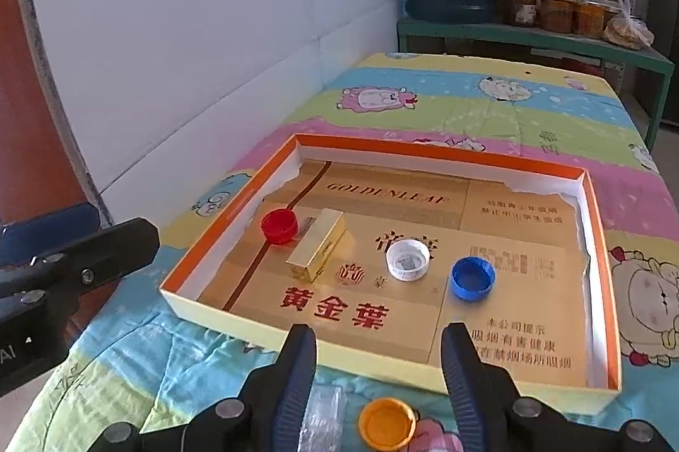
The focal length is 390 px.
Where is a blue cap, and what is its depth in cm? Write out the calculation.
Position in the image: (471, 278)
Endpoints: (450, 278), (495, 278)
Size in pixels = 495 - 450 = 45 px
True size: about 3.2 cm
Depth = focal length * true size / size in pixels = 390 * 3.2 / 45 = 27.7 cm
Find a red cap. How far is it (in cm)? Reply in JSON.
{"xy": [278, 227], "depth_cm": 31.1}
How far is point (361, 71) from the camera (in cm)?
66.3
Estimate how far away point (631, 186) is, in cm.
36.2
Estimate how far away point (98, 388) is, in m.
0.210
